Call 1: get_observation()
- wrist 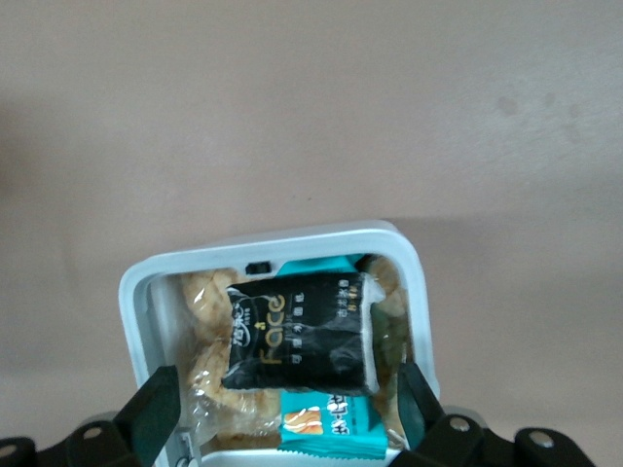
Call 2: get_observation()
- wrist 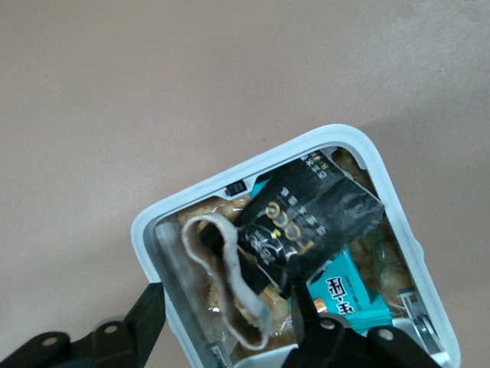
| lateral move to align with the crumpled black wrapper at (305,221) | 1.6in to the right. |
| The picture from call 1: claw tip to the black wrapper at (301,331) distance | 0.7in. |
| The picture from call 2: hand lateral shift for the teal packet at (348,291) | 2.7in to the right. |
